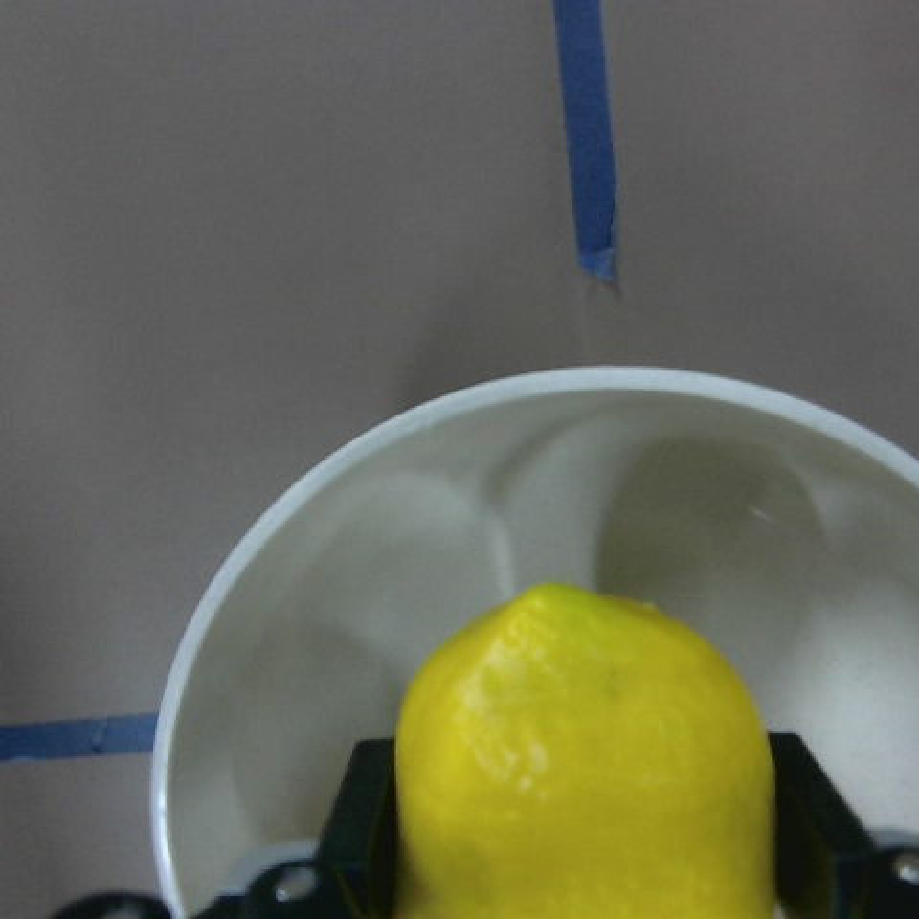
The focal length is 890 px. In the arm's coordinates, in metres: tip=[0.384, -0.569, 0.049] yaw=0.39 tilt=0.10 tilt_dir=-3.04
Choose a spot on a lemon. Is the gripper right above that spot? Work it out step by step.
Lemon: at (584, 766)
Spot straight below the gripper: (574, 780)
Offset right in the image ≈ 0.003 m
Offset up in the image ≈ 0.014 m
Image right, in the arm's axes = (cos(yaw), sin(yaw)) = (cos(0.39), sin(0.39)) = (0.925, 0.380)
Image up, in the arm's axes = (-sin(yaw), cos(yaw)) = (-0.380, 0.925)
Move = offset right × image right + offset up × image up = 0.003 × (0.925, 0.380) + 0.014 × (-0.380, 0.925) = (-0.003, 0.014) m
Target = tip + move = (0.384, -0.569) + (-0.003, 0.014) = (0.381, -0.555) m
Length of the move = √((-0.003)² + 0.014²) = 0.014 m
Lined up (within 0.02 m)? 0.014 < 0.02, so yes
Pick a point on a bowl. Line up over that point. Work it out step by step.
Bowl: at (885, 627)
Spot straight below the gripper: (574, 780)
Offset right in the image ≈ 0.065 m
Offset up in the image ≈ 0.019 m
Image right, in the arm's axes = (cos(yaw), sin(yaw)) = (cos(0.39), sin(0.39)) = (0.925, 0.380)
Image up, in the arm's axes = (-sin(yaw), cos(yaw)) = (-0.380, 0.925)
Move = offset right × image right + offset up × image up = 0.065 × (0.925, 0.380) + 0.019 × (-0.380, 0.925) = (0.053, 0.042) m
Target = tip + move = (0.384, -0.569) + (0.053, 0.042) = (0.437, -0.527) m
Length of the move = √(0.053² + 0.042²) = 0.068 m
Lined up before moving (within 0.02 m)? 0.068 ≥ 0.02, so no
